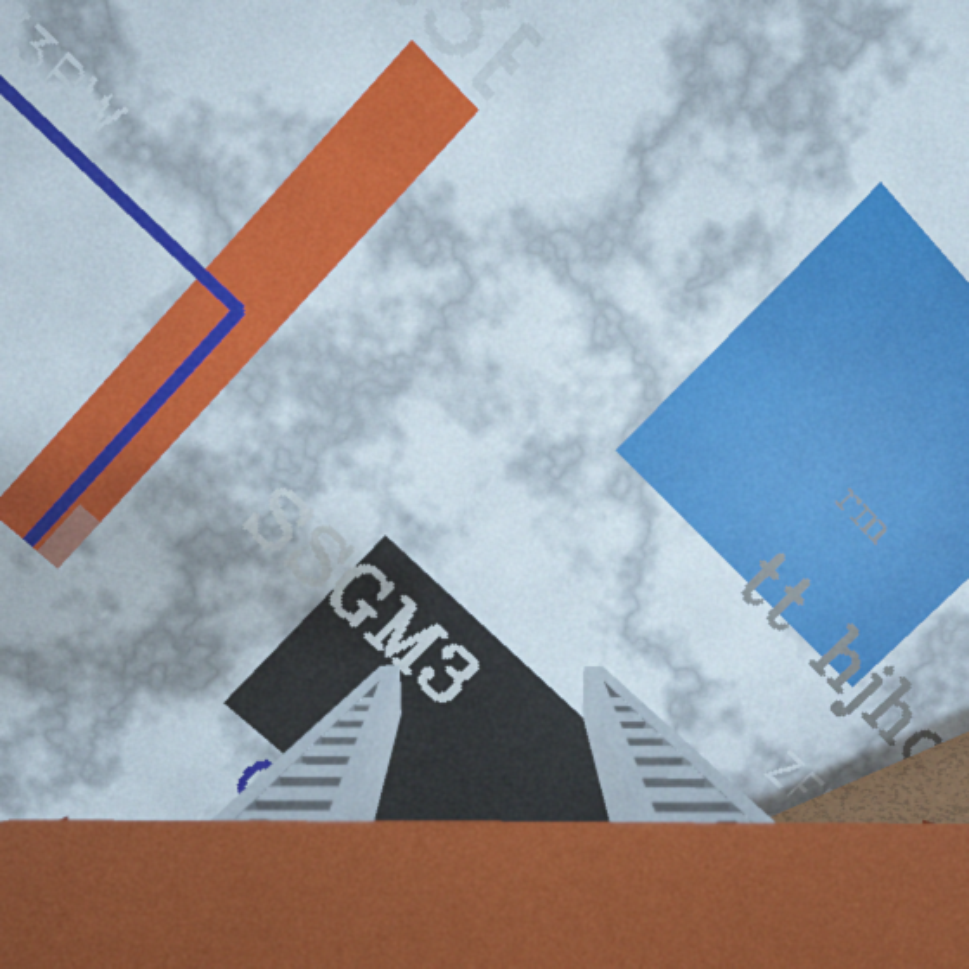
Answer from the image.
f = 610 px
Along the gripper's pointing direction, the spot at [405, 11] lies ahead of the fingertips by 5.3 centimeters.
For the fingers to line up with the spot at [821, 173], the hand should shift 7.5 centimeters to the right.
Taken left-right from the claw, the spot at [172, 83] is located 7.0 centimeters to the left.
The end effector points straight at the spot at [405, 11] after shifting 1.9 centimeters to the left and 13.0 centimeters up.
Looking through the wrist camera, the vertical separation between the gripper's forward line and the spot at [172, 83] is 11.4 centimeters up.
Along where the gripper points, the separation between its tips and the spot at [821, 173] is 5.5 centimeters.
